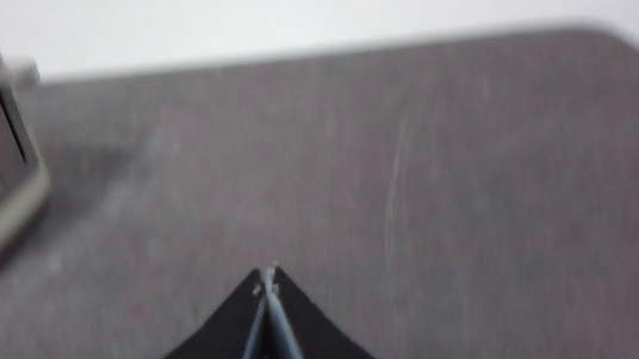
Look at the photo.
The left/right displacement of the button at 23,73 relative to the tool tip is 6.6 in to the left.
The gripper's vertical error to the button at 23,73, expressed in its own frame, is 0.2 in up.
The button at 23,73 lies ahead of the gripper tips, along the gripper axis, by 10.5 in.
